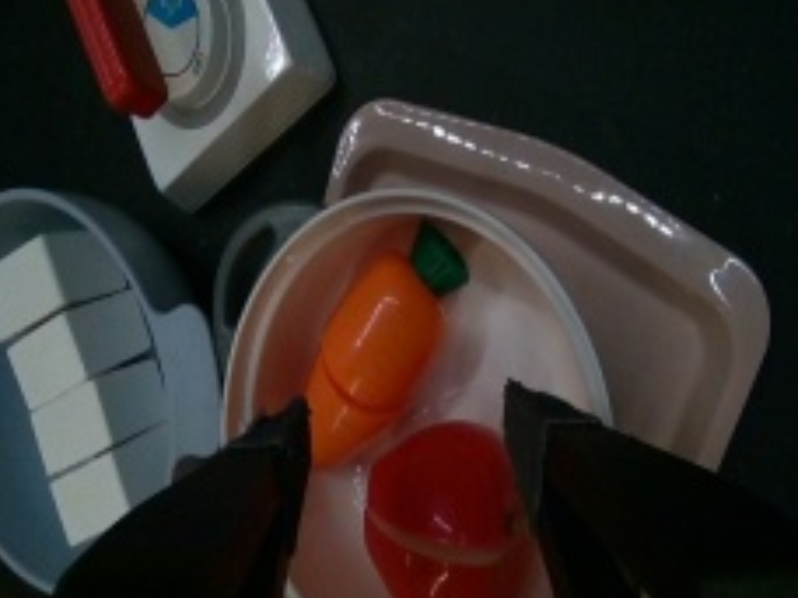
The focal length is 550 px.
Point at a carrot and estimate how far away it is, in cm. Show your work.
Location: (386, 330)
Edges: (330, 319), (421, 372)
Span in pixels = sqrt((421 - 330)^2 + (372 - 319)^2) = 105 px
Physical span: about 3.5 cm
Depth = focal length * physical span / span in pixels = 550 * 3.5 / 105 = 18.3 cm
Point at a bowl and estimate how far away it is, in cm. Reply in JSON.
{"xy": [512, 316], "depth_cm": 20.1}
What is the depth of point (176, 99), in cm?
20.0
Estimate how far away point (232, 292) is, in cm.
18.7
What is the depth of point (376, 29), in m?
0.211
